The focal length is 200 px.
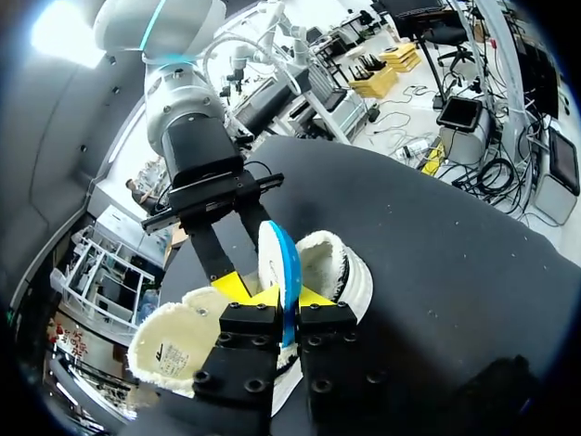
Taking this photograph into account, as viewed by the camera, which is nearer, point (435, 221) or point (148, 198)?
point (435, 221)

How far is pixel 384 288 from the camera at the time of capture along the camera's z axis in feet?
0.451

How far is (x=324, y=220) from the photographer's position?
0.224 meters

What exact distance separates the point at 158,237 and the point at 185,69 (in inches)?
168.55

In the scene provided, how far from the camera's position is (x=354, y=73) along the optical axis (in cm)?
165.4

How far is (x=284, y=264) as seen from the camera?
0.332 feet

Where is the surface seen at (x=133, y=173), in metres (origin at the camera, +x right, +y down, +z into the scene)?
(-3.903, -1.078, 3.623)

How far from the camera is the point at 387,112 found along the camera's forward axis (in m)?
1.446

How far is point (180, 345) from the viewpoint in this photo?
0.114 meters

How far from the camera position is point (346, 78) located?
1.806 meters

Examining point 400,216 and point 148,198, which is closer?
point 400,216

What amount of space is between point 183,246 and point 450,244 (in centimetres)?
70.6

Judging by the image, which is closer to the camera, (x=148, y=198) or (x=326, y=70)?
(x=326, y=70)

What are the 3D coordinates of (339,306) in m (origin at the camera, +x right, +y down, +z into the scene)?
(0.023, 0.042, 0.085)

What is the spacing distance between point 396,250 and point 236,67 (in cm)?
138.7

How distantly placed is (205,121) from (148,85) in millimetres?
127

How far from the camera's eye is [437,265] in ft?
0.377
